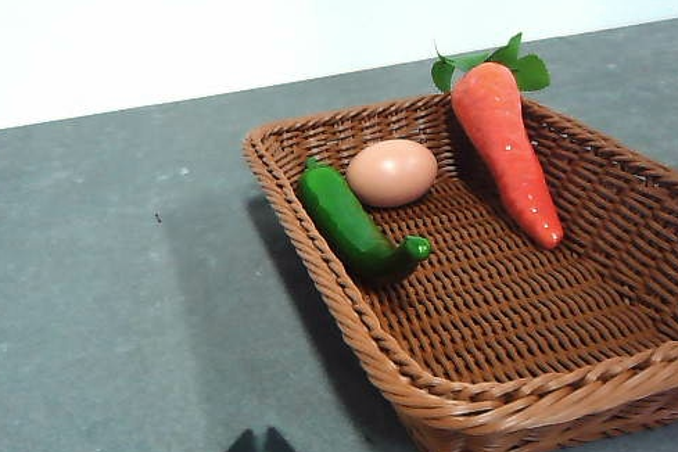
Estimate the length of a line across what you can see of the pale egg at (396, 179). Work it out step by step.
True span ≈ 4.6 cm
Endpoints: (377, 141), (408, 203)
Span in pixels = sqrt((408 - 377)^2 + (203 - 141)^2) = 69 px
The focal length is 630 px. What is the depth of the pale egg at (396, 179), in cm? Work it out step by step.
Depth = focal length * true span / span in pixels = 630 * 4.6 / 69 = 42.0 cm
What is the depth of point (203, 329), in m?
0.362
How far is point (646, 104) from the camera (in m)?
0.571
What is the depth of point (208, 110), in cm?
69.2
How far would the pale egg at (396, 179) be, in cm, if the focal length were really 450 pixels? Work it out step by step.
Depth = focal length * true span / span in pixels = 450 * 4.6 / 69 = 30.0 cm
